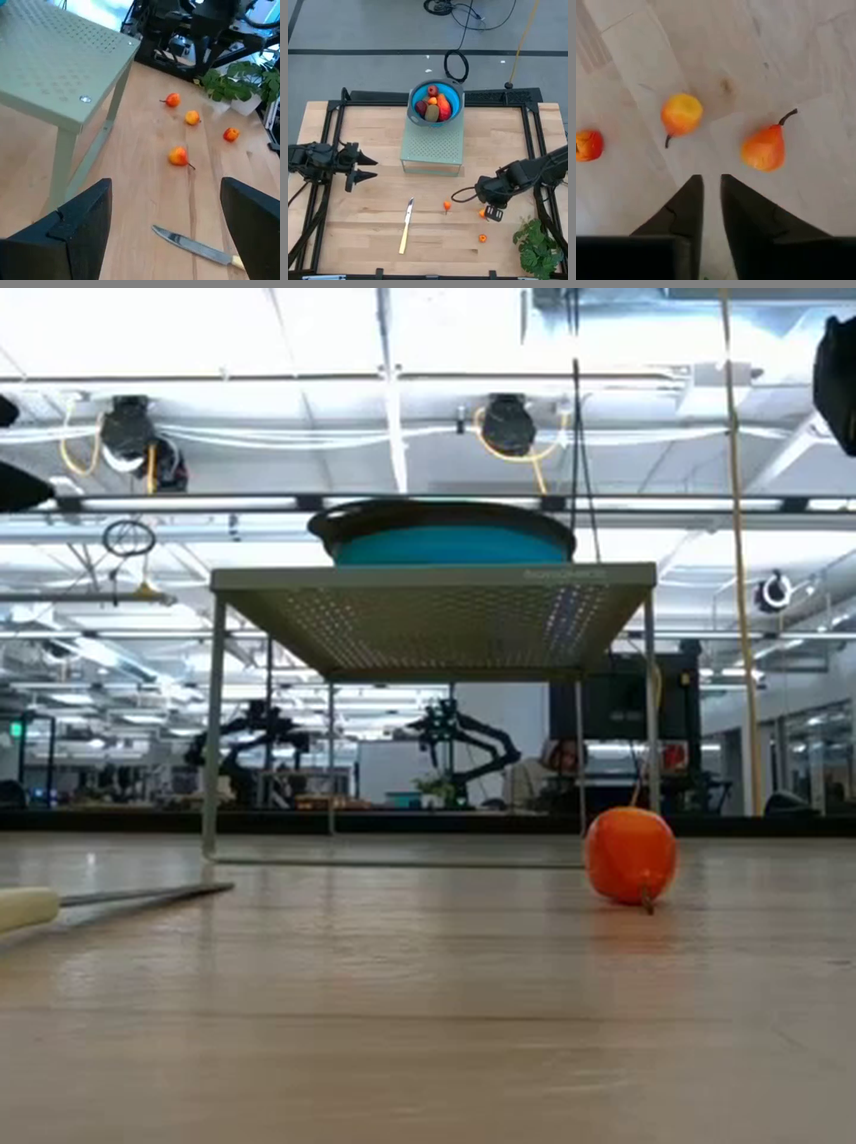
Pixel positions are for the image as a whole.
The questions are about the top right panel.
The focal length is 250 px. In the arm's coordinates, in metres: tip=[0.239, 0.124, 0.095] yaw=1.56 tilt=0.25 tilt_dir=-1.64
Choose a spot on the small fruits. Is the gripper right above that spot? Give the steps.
Small fruits: pixel (584, 145)
Spot straight below the gripper: (730, 123)
Error right in the picture: about -0.115 m
Error up in the picture: about -0.018 m
Picture right, in the arm's axes = (cos(yaw), sin(yaw)) = (cos(1.56), sin(1.56)) = (0.011, 1.000)
Picture up, in the arm's axes = (-sin(yaw), cos(yaw)) = (-1.000, 0.011)
Move = error right * picture right + error up * picture up = -0.115 * (0.011, 1.000) + (-0.018) * (-1.000, 0.011) = (0.017, -0.115) m
Goal = tip + move = (0.239, 0.124) + (0.017, -0.115) = (0.256, 0.009) m
Length of the move = sqrt(0.017^2 + (-0.115)^2) = 0.116 m
Lined up (within 0.02 m)? 0.116 >= 0.02, so no
